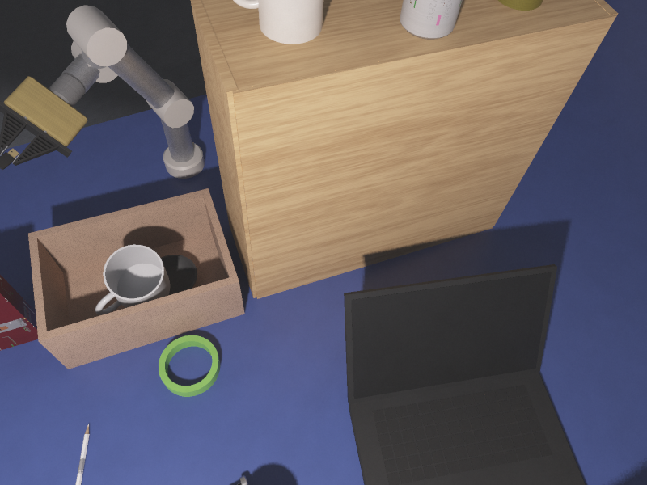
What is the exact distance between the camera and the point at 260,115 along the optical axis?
1.892 feet

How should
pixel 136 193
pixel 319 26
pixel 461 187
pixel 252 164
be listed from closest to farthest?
1. pixel 319 26
2. pixel 252 164
3. pixel 461 187
4. pixel 136 193

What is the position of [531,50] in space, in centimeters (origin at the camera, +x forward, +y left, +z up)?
(65.1, -26.3, 24.3)

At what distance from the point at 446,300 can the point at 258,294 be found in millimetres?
336

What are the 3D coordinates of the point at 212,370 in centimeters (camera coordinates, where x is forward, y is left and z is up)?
(83.7, 18.1, -20.8)

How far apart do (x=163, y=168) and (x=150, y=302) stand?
1.302ft

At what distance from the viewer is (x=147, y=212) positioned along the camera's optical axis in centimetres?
89.2

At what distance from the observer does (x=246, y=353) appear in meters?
0.88

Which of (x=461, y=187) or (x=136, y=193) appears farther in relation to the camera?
(x=136, y=193)

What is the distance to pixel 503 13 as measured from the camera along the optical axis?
0.65 m

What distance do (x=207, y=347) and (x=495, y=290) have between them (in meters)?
0.47

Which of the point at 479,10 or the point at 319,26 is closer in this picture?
the point at 319,26

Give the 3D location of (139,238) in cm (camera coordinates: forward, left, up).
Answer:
(94.1, 33.6, 0.8)

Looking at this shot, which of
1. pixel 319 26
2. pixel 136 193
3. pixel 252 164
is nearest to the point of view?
pixel 319 26

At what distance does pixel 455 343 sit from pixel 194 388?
1.381ft

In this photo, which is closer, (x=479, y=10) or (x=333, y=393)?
(x=479, y=10)

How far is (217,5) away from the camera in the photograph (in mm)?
621

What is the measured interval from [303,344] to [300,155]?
1.227 ft

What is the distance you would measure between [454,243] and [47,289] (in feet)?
2.40

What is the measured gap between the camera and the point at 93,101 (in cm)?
210.9

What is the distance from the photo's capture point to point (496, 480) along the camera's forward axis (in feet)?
2.56

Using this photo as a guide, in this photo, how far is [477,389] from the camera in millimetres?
857

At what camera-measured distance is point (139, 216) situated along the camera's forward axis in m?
0.89
